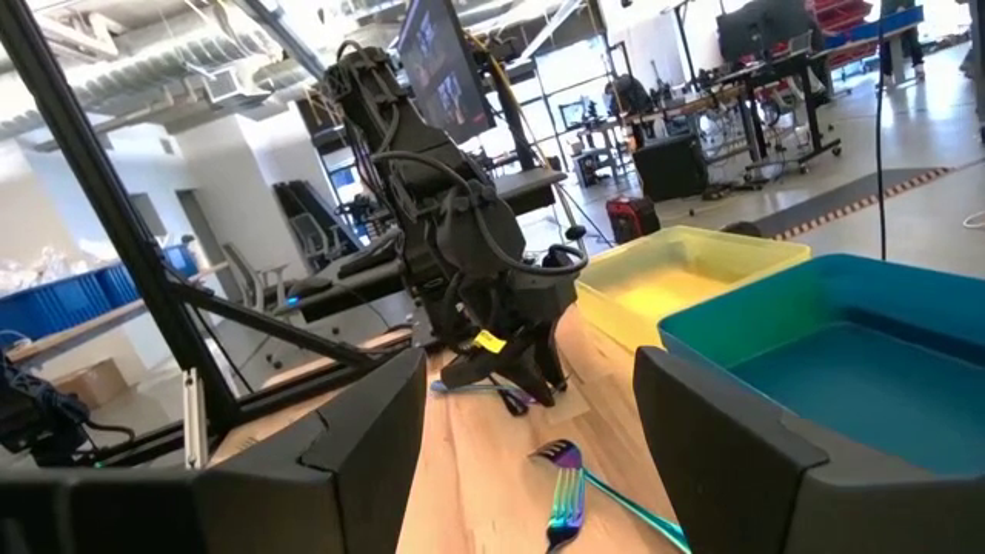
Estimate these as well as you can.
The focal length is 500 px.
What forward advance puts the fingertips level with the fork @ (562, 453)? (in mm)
243
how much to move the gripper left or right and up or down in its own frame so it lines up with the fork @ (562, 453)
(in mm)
50 to the right; 226 down
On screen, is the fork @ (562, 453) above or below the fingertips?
below
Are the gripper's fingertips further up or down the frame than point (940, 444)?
up
